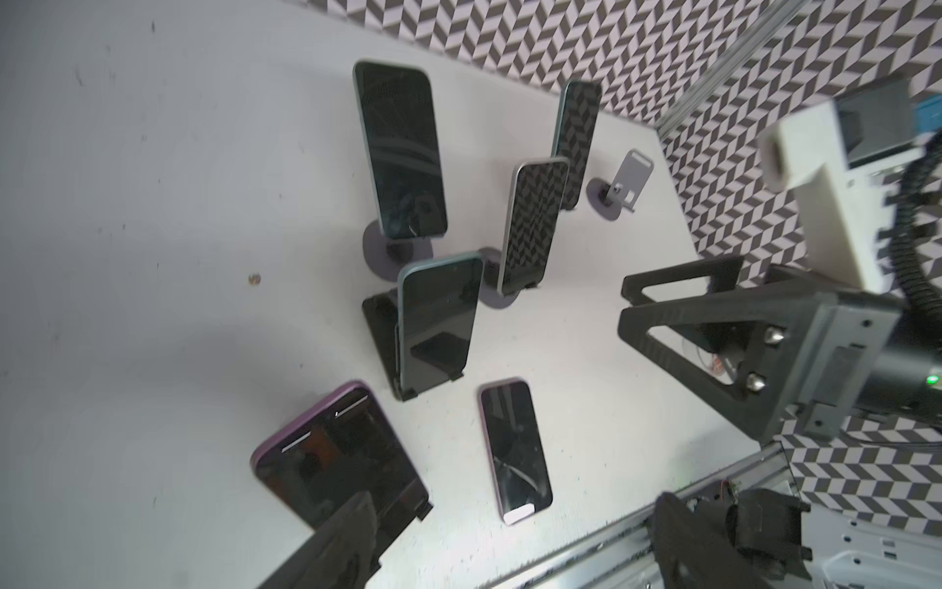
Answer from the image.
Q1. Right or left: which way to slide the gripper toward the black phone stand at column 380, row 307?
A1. left

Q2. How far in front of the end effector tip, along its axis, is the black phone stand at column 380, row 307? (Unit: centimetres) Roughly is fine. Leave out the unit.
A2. 28

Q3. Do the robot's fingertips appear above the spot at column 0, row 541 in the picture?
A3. yes

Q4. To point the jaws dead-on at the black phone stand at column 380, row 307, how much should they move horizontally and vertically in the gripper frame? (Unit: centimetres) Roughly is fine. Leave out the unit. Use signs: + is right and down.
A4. (-14, 7)

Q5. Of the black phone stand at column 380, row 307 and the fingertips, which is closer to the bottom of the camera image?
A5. the fingertips

